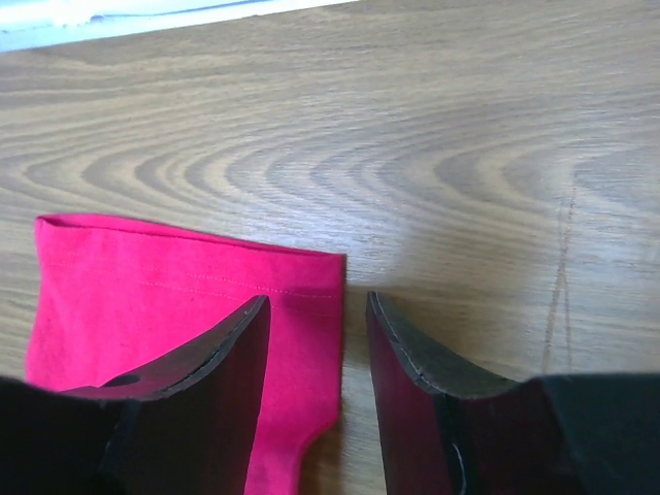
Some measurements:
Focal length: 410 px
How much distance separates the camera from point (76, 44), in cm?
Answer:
approximately 19.7cm
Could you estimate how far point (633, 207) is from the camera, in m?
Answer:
approximately 0.119m
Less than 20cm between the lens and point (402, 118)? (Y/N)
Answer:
Y
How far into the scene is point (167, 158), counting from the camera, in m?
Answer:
approximately 0.182m
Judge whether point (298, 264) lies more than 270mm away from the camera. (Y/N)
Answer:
N
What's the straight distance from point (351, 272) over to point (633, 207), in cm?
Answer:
approximately 9.2cm
